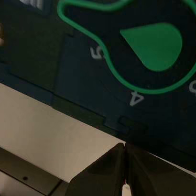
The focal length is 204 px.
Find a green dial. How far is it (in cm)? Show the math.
Pixel: (153, 45)
Edge pixels: (134, 51), (182, 42)
Apparent size = √((182 - 134)² + (51 - 42)²) = 49 px
Physical size ≈ 1.9 cm
Depth = focal length · physical size / apparent size = 204 · 1.9 / 49 = 7.9 cm
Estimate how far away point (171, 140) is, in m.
0.116
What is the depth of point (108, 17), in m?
0.084
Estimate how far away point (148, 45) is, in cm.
8.3
